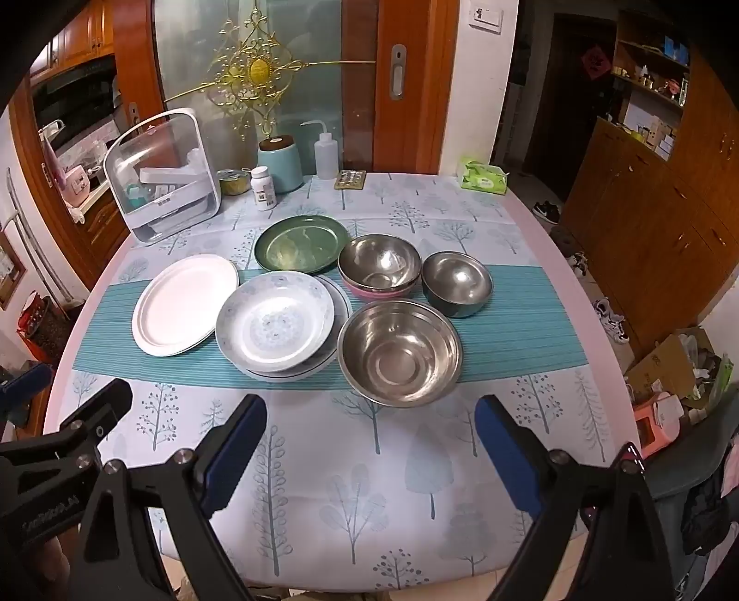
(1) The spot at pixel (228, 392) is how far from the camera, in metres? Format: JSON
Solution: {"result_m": 0.343}
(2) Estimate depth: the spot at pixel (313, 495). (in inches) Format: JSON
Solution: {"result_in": 10.8}
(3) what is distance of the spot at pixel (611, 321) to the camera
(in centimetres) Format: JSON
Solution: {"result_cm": 128.5}
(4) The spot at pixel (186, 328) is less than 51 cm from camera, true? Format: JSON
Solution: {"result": true}
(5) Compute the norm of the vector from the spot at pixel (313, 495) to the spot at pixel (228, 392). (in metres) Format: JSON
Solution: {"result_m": 0.178}
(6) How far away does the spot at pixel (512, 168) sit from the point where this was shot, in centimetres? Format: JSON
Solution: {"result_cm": 273.7}
